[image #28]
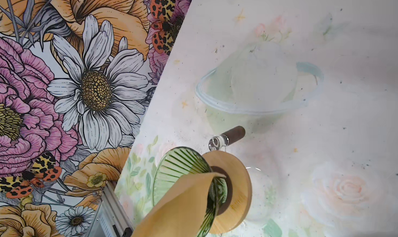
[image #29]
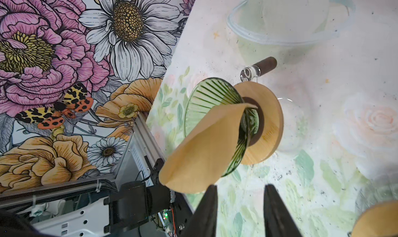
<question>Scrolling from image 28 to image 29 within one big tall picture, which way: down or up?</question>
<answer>down</answer>
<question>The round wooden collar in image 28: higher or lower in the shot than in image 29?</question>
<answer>lower</answer>
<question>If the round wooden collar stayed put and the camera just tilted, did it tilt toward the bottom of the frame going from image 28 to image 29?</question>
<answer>yes</answer>
